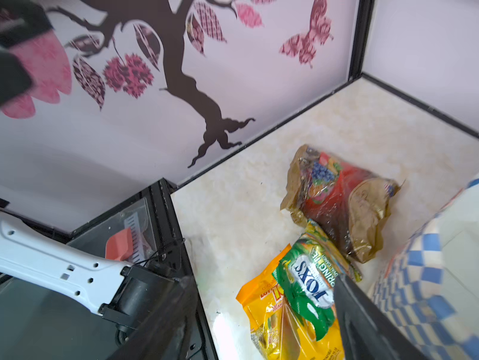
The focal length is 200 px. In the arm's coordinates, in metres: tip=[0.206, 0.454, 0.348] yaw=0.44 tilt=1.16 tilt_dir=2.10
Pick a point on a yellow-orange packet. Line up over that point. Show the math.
Yellow-orange packet: pixel (283, 336)
Going straight down, the gripper lands at: (299, 331)
Offset right in the picture: about -0.026 m
Offset up in the picture: about -0.006 m
Picture right, in the arm's axes = (cos(yaw), sin(yaw)) = (cos(0.44), sin(0.44)) = (0.905, 0.426)
Picture up, in the arm's axes = (-sin(yaw), cos(yaw)) = (-0.426, 0.905)
Move = offset right * picture right + offset up * picture up = -0.026 * (0.905, 0.426) + (-0.006) * (-0.426, 0.905) = (-0.021, -0.017) m
New position = tip + move = (0.206, 0.454) + (-0.021, -0.017) = (0.185, 0.437) m
Distance to move = sqrt((-0.021)^2 + (-0.017)^2) = 0.027 m
Lined up before the move (within 0.02 m)? 0.027 >= 0.02, so no
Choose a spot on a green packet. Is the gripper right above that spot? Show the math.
Green packet: pixel (311, 265)
Going straight down, the gripper lands at: (299, 331)
Offset right in the picture: about 0.027 m
Offset up in the picture: about 0.074 m
Picture right, in the arm's axes = (cos(yaw), sin(yaw)) = (cos(0.44), sin(0.44)) = (0.905, 0.426)
Picture up, in the arm's axes = (-sin(yaw), cos(yaw)) = (-0.426, 0.905)
Move = offset right * picture right + offset up * picture up = 0.027 * (0.905, 0.426) + 0.074 * (-0.426, 0.905) = (-0.007, 0.078) m
New position = tip + move = (0.206, 0.454) + (-0.007, 0.078) = (0.199, 0.532) m
Distance to move = sqrt((-0.007)^2 + 0.078^2) = 0.078 m
Lined up (within 0.02 m)? 0.078 >= 0.02, so no
